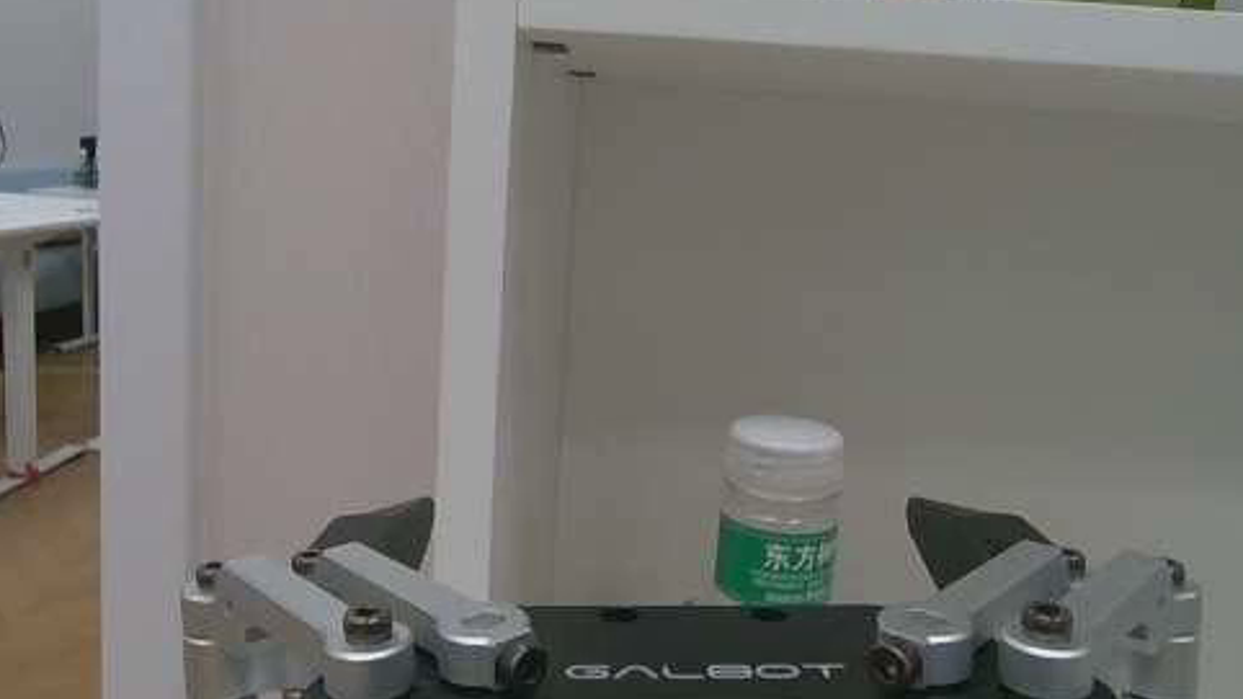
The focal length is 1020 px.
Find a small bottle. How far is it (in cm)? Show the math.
Pixel: (785, 462)
Opposite edges: (723, 507), (836, 517)
Size in the image = √((836 - 723)² + (517 - 507)²) = 113 px
Physical size ≈ 3.8 cm
Depth = focal length × physical size / size in the image = 1020 × 3.8 / 113 = 34.3 cm
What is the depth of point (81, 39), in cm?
440.0
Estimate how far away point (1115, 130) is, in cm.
52.5
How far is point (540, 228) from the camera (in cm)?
39.3
